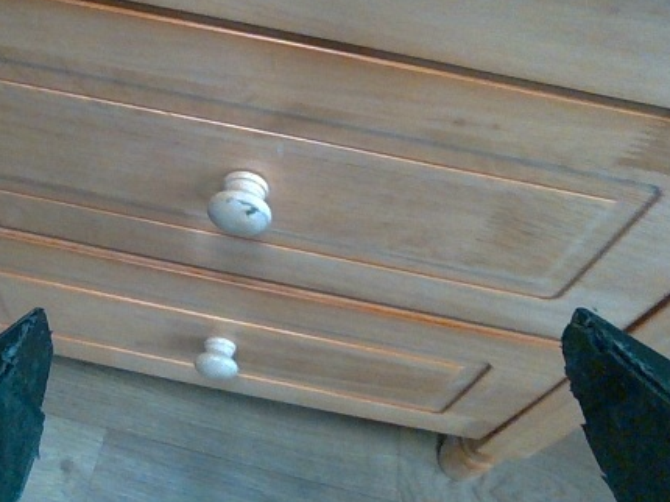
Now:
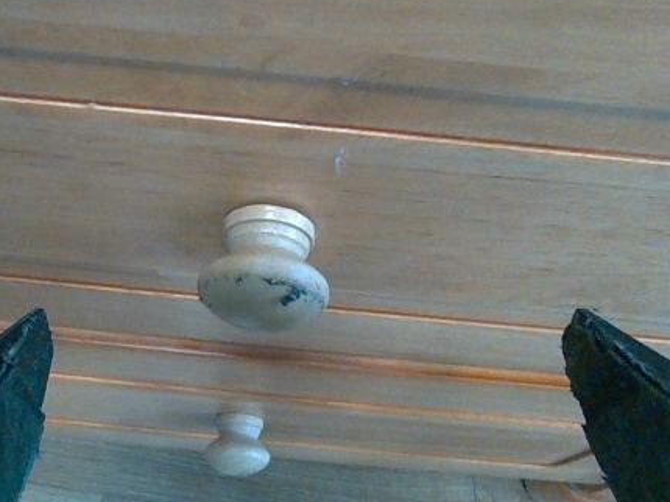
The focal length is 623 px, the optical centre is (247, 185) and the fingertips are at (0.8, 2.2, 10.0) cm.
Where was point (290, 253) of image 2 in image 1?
[254, 193]
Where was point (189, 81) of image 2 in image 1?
[215, 106]
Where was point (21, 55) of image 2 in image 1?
[144, 88]
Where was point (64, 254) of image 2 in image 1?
[135, 196]
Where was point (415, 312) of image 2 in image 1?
[326, 252]
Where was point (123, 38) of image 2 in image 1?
[191, 85]
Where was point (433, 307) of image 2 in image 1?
[335, 248]
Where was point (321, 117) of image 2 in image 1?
[271, 128]
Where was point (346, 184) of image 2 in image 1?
[283, 163]
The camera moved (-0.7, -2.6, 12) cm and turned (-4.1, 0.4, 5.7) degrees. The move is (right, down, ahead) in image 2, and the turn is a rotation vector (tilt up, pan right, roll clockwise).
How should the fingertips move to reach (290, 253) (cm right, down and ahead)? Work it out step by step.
Match in image 1: (254, 193)
Lens distortion: small
With the camera's turn undone = (254, 193) rotated by (4.1, -0.4, -5.7) degrees = (248, 148)
Disparity in y = 148 - 253 = -105 px
Pixels from centre = 148 - 185 = -37 px
Depth = (focal length * move down - pixels from centre * move ahead) / disparity = (623 * (-2.6) - (-37) * 12) / (-105) = (-1619.8 - (-444)) / (-105) = -1175.8 / (-105) = 11.2 cm
Right of the camera = (x - centre x) * depth / focal length = (290 - 247) * 11.2 / 623 = 0.8 cm
Down from the camera = (y - centre y) * depth / focal length = (253 - 185) * 11.2 / 623 = 1.2 cm
Offset = (right, down, depth) - fingertips = (0.8, 1.2, 11.2) - (0.8, 2.2, 10.0) = (0.0, -1.0, 1.2) cm
Would the fingertips close on that exact spot? no
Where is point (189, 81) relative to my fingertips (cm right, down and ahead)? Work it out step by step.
Match in image 1: (215, 106)
Lens distortion: small, but the parallax is too slight for a reliable depth
Depth by eye: about 9.2 cm
Right of the camera = (x - centre x) * depth / focal length = (189 - 247) * 9.2 / 623 = -0.9 cm
Down from the camera = (y - centre y) * depth / focal length = (81 - 185) * 9.2 / 623 = -1.5 cm
Offset = (right, down, depth) - fingertips = (-0.9, -1.5, 9.2) - (0.8, 2.2, 10.0) = (-1.7, -3.7, -0.8) cm
Would the fingertips close on that exact spot? no
